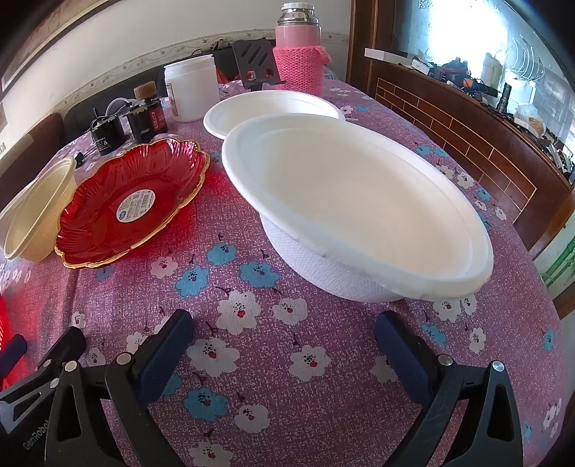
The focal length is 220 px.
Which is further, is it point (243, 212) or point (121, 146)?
point (121, 146)

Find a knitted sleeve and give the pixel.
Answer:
[300,58]

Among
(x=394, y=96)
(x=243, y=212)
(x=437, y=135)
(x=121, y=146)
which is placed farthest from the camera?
(x=394, y=96)

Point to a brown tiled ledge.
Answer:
(467, 133)

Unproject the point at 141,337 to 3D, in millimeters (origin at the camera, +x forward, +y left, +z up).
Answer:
(108, 88, -55)

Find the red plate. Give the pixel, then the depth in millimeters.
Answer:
(133, 201), 180 millimeters

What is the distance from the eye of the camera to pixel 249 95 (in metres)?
0.209

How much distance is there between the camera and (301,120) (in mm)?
137

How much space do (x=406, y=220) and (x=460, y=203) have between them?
40 mm

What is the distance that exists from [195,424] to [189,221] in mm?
141

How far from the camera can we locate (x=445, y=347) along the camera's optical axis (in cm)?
9.6

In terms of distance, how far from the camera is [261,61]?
0.223 meters

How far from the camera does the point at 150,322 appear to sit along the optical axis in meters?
0.114

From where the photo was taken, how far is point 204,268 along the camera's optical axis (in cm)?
13.7

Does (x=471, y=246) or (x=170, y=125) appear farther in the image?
(x=170, y=125)

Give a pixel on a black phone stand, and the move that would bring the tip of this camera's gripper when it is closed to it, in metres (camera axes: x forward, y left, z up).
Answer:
[255,61], offset (0.091, 0.040, 0.292)

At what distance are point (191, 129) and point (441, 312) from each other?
1.170 feet

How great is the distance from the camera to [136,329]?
111 millimetres

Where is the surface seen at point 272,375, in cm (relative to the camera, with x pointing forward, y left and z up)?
(9.8, 0.6, -6.4)

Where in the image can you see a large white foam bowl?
(356, 205)

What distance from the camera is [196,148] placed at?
0.193 meters

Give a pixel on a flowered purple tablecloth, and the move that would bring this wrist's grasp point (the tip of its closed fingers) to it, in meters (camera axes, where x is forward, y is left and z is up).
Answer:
[252, 305], offset (-0.007, 0.019, 0.004)

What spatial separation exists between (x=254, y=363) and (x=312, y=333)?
35 millimetres
